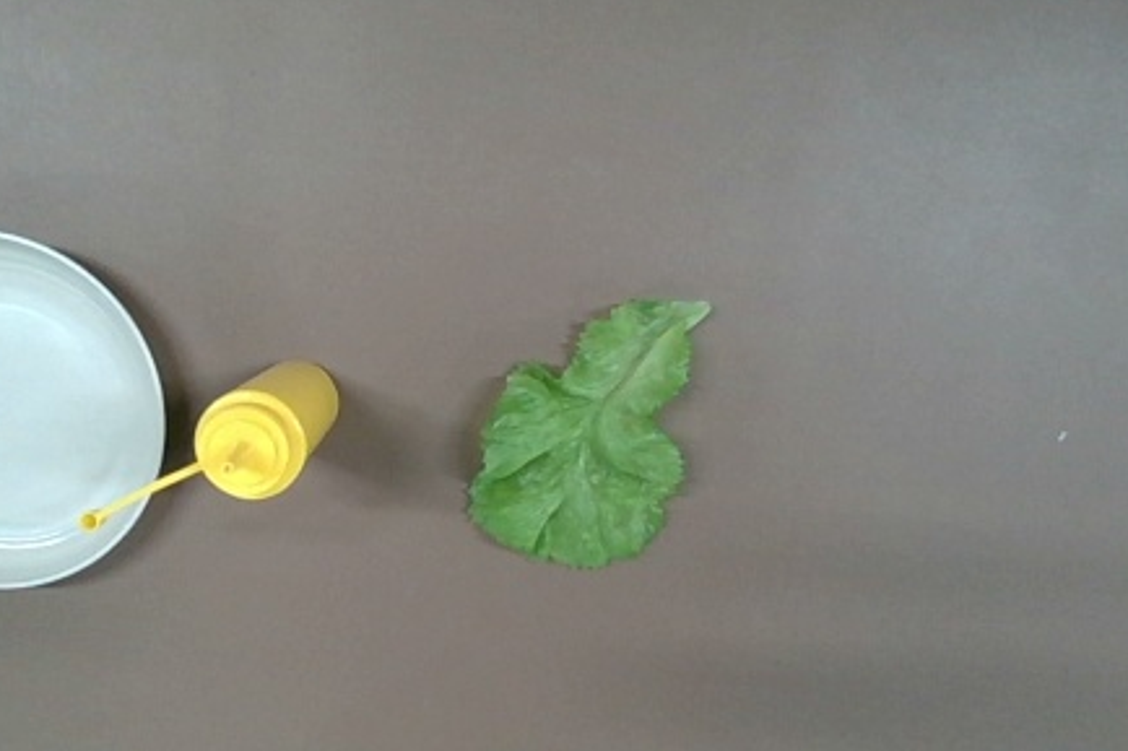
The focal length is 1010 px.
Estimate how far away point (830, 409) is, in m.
0.567
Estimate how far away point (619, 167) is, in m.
0.542
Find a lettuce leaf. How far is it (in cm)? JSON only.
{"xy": [580, 474], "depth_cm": 56.3}
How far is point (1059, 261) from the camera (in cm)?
54.8
